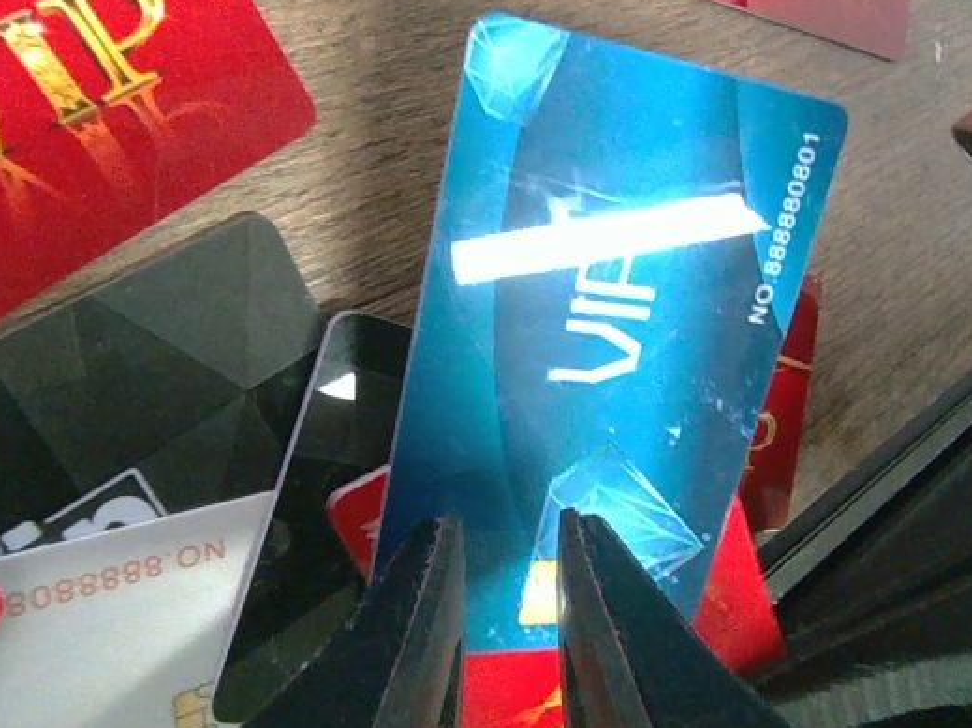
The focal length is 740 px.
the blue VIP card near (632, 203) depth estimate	3.7 in
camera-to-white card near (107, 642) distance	3.2 in
